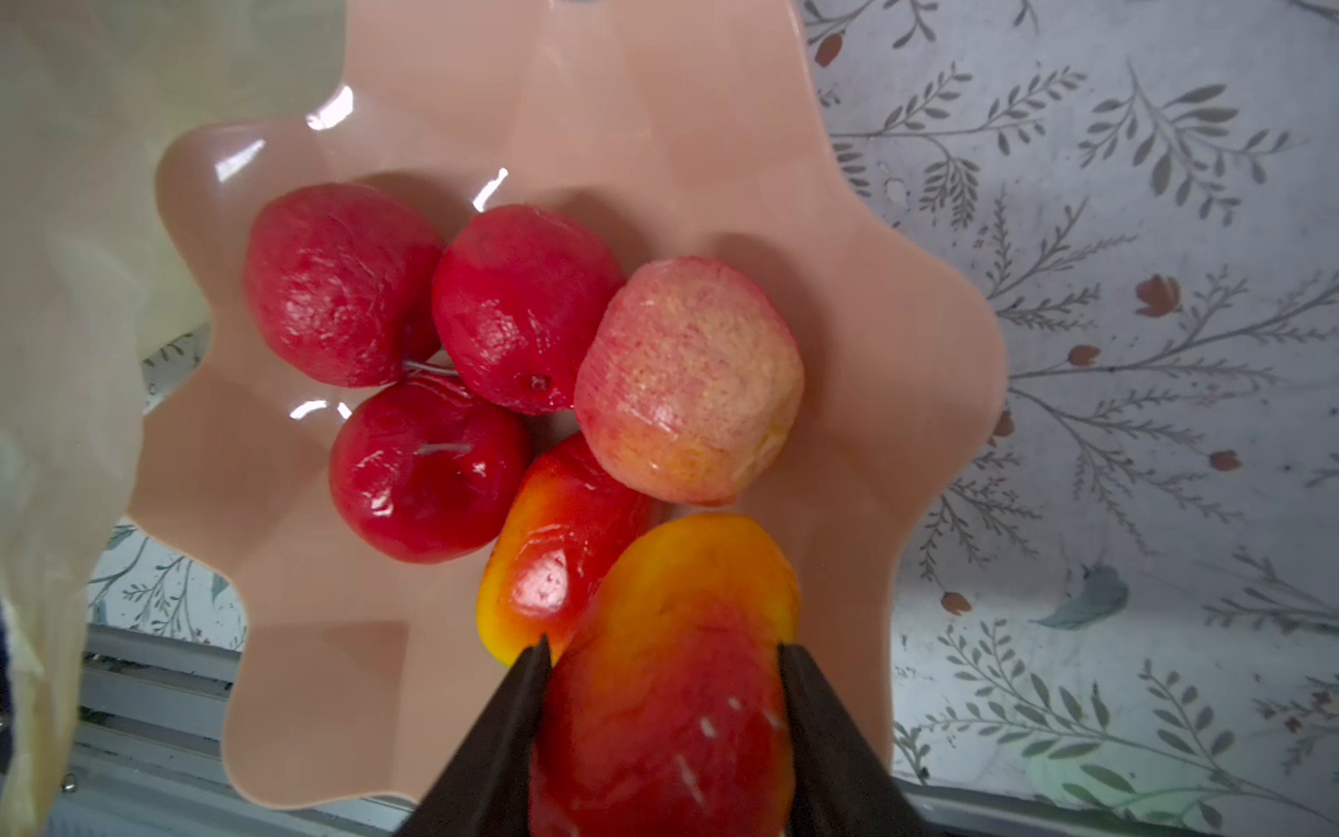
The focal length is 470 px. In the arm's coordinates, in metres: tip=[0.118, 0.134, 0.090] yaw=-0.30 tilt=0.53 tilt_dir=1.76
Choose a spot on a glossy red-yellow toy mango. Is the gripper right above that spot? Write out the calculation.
Glossy red-yellow toy mango: pixel (662, 742)
Going straight down, the gripper lands at: (666, 677)
Gap right in the image ~ 0.006 m
Gap up in the image ~ 0.004 m
Image right, in the arm's axes = (cos(yaw), sin(yaw)) = (cos(-0.30), sin(-0.30)) = (0.955, -0.296)
Image up, in the arm's axes = (-sin(yaw), cos(yaw)) = (0.296, 0.955)
Move = gap right * image right + gap up * image up = 0.006 * (0.955, -0.296) + 0.004 * (0.296, 0.955) = (0.007, 0.002) m
Target = tip + move = (0.118, 0.134) + (0.007, 0.002) = (0.125, 0.136) m
Distance to move = sqrt(0.007**2 + 0.002**2) = 0.007 m
Lined up (within 0.02 m)? 0.007 < 0.02, so yes
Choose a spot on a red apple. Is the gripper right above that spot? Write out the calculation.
Red apple: pixel (527, 280)
Going straight down, the gripper lands at: (666, 677)
Gap right in the image ~ -0.046 m
Gap up in the image ~ 0.083 m
Image right, in the arm's axes = (cos(yaw), sin(yaw)) = (cos(-0.30), sin(-0.30)) = (0.955, -0.296)
Image up, in the arm's axes = (-sin(yaw), cos(yaw)) = (0.296, 0.955)
Move = gap right * image right + gap up * image up = -0.046 * (0.955, -0.296) + 0.083 * (0.296, 0.955) = (-0.019, 0.093) m
Target = tip + move = (0.118, 0.134) + (-0.019, 0.093) = (0.099, 0.227) m
Distance to move = sqrt((-0.019)**2 + 0.093**2) = 0.095 m
Lined up (within 0.02 m)? 0.095 >= 0.02, so no
